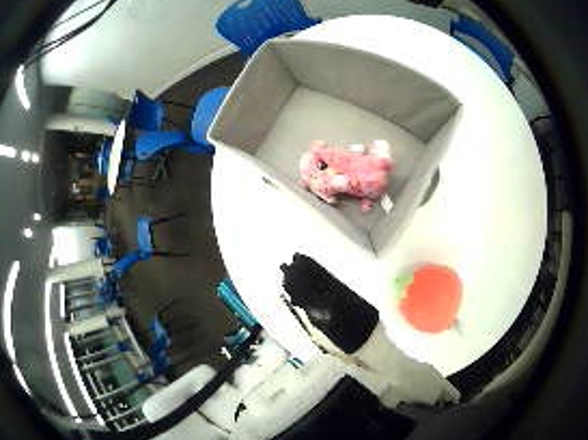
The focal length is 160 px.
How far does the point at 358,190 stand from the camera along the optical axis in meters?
0.264

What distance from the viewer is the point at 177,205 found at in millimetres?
1836

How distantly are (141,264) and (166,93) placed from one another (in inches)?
147.17

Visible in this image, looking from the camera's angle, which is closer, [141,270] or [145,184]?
[145,184]

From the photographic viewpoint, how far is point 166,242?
6.417 ft

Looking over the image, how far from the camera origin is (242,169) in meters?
0.423

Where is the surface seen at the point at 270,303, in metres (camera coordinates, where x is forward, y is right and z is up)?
(0.406, -0.060, -0.227)

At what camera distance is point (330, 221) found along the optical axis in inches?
7.29

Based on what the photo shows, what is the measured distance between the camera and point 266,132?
0.360 meters

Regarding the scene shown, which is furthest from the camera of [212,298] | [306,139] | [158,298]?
[158,298]

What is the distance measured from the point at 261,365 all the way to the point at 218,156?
61.6 centimetres

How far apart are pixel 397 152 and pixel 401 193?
0.311ft

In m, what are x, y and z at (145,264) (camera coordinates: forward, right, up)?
(2.332, -2.945, -0.898)

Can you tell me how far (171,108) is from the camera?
6.417 feet

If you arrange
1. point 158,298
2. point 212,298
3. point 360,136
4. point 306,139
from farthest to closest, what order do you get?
point 158,298, point 212,298, point 306,139, point 360,136

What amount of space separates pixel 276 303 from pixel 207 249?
5.081 ft

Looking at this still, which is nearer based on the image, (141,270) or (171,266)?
(171,266)

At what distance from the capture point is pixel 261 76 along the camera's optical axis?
0.800 feet

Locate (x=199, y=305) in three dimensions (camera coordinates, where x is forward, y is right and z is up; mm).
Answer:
(1745, -1227, -1142)

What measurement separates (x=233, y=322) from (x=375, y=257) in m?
1.951

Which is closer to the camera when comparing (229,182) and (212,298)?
(229,182)

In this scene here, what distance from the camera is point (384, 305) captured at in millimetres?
303

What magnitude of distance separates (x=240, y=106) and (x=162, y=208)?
2583 millimetres
